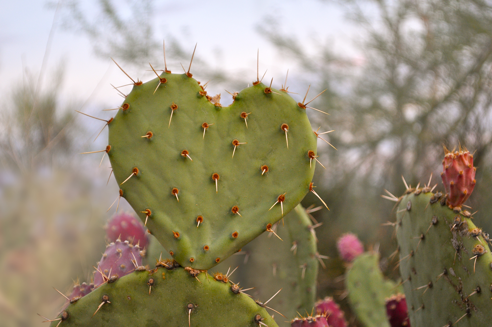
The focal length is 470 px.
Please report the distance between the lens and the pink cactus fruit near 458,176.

Roughly 0.407 metres from the viewpoint.

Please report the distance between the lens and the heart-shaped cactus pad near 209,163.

Roughly 0.368 metres from the viewpoint.

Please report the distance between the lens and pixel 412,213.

Roughly 0.462 metres from the viewpoint.

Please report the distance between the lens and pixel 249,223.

Roughly 0.364 metres from the viewpoint.

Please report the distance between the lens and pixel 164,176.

Roughly 0.362 metres from the viewpoint.

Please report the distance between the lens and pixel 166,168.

Roughly 0.363 metres from the viewpoint.

